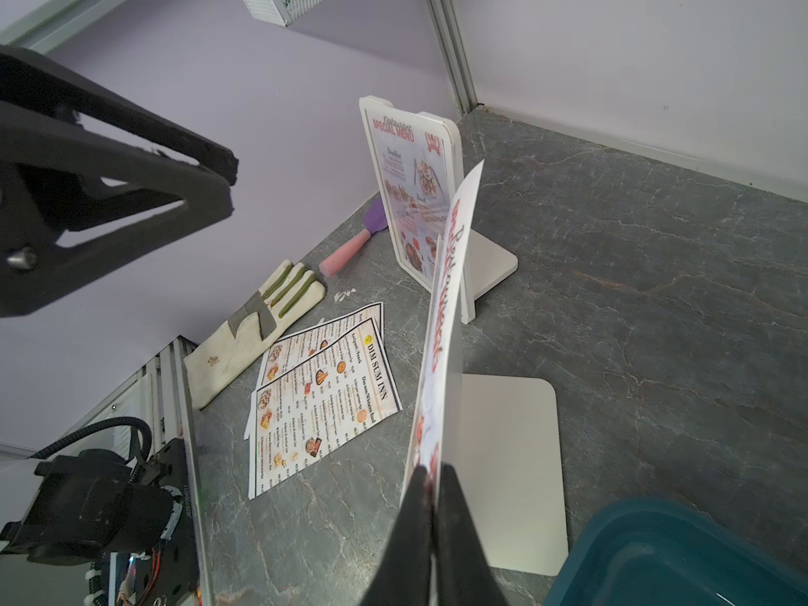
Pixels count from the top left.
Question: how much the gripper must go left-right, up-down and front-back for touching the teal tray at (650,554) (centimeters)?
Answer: 16.1 cm right, 18.1 cm down, 8.2 cm forward

